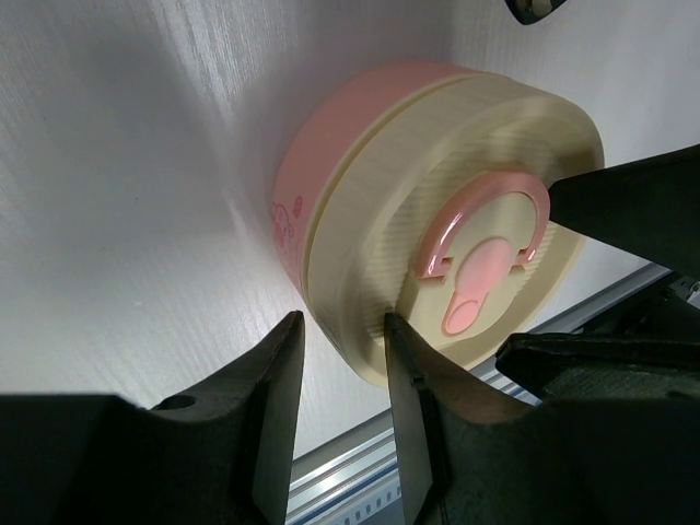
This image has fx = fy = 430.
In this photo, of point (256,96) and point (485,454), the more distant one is point (256,96).
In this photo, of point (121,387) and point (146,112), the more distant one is point (121,387).
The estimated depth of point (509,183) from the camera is 12.8 cm.
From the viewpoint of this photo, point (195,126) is 13.9 cm away.
